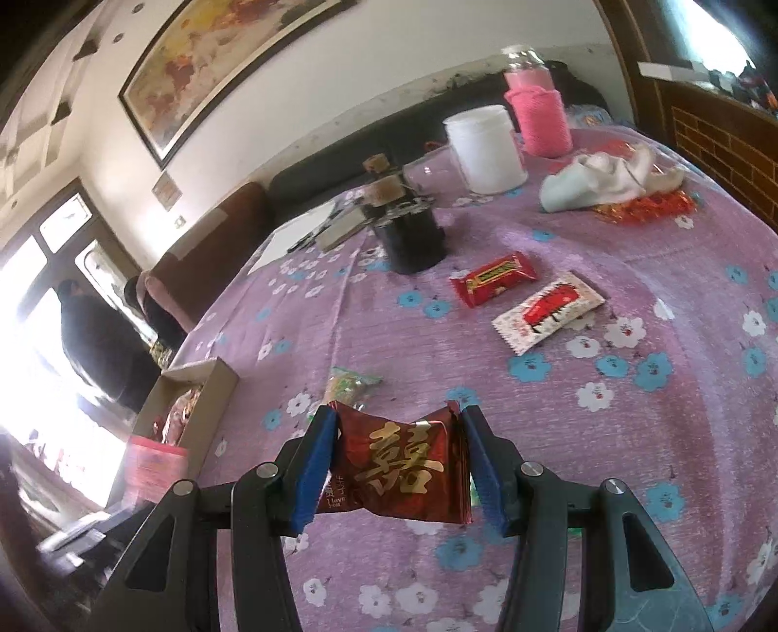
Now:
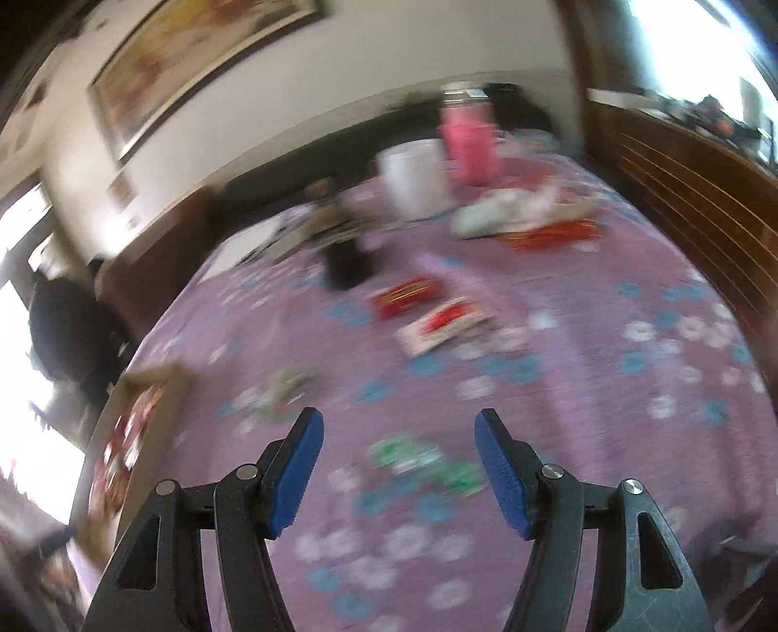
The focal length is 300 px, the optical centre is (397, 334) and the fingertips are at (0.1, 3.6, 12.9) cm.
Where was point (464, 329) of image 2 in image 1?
[574, 320]
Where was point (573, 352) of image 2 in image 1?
[698, 349]
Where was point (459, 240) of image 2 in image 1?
[546, 214]
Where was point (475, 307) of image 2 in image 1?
[583, 292]
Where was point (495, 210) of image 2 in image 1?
[585, 177]
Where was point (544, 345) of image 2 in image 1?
[669, 341]
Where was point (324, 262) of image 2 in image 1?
[387, 244]
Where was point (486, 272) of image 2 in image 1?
[586, 250]
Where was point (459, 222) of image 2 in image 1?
[546, 192]
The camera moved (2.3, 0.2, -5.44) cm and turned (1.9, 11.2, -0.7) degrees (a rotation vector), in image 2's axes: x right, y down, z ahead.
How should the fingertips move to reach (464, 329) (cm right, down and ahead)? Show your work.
In image 1: (574, 320)
Lens distortion: too large to triangulate
Estimated depth ≈ 24.6 cm
Right of the camera = (x - centre x) × depth / focal length = (464 - 397) × 24.6 / 300 = 5.5 cm
Down from the camera = (y - centre y) × depth / focal length = (329 - 334) × 24.6 / 300 = -0.4 cm
Offset = (right, down, depth) - fingertips = (5.5, -0.4, 24.6) - (0.1, 3.6, 12.9) = (5.4, -4.0, 11.7) cm
Between the fingers? no
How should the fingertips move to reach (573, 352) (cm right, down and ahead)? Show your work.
In image 1: (698, 349)
Lens distortion: too large to triangulate
Estimated depth ≈ 19.4 cm
Right of the camera ≈ 13.0 cm
Down from the camera ≈ 1.3 cm
Offset = (right, down, depth) - fingertips = (13.0, 1.3, 19.4) - (0.1, 3.6, 12.9) = (12.9, -2.3, 6.5) cm
Between the fingers? no
